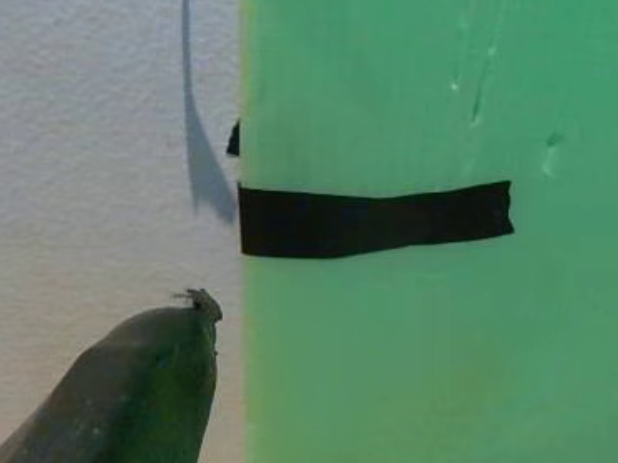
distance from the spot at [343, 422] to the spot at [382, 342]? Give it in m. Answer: 0.03
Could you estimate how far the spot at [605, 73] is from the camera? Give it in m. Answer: 0.16
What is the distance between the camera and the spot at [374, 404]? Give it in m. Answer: 0.20
